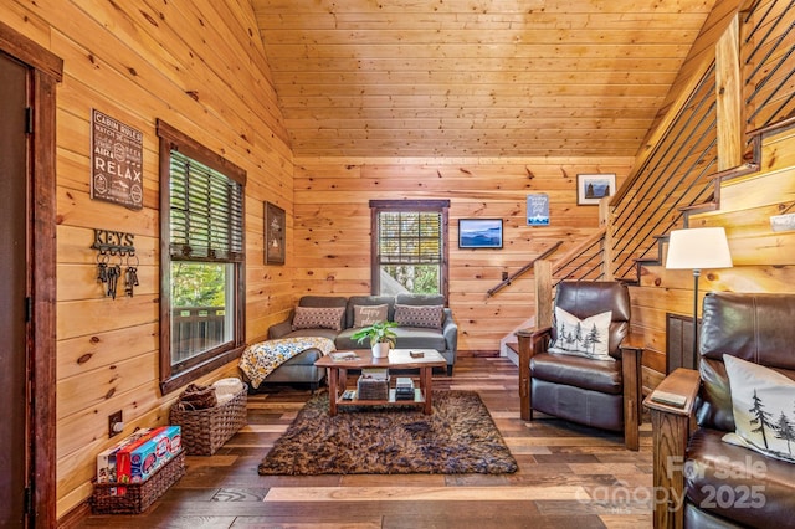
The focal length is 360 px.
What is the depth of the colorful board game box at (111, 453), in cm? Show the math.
Edge pixels: (138, 429), (101, 482)
Actual size: about 33.1 cm
Size in pixels = sqrt((138 - 101)^2 + (482 - 429)^2) = 65 px
Distance = focal length * actual size / size in pixels = 360 * 33.1 / 65 = 183.3 cm
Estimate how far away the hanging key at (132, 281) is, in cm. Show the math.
Edge pixels: (131, 265), (131, 297)
Actual size: about 18.4 cm
Size in pixels = 297 - 265 = 32 px
Distance = focal length * actual size / size in pixels = 360 * 18.4 / 32 = 207.0 cm
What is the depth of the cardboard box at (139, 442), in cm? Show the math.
Edge pixels: (156, 427), (121, 483)
Actual size: about 33.3 cm
Size in pixels = sqrt((156 - 121)^2 + (483 - 427)^2) = 66 px
Distance = focal length * actual size / size in pixels = 360 * 33.3 / 66 = 181.6 cm
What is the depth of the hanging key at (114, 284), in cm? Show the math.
Edge pixels: (116, 264), (109, 296)
Actual size: about 17.7 cm
Size in pixels = sqrt((116 - 109)^2 + (296 - 264)^2) = 33 px
Distance = focal length * actual size / size in pixels = 360 * 17.7 / 33 = 193.1 cm
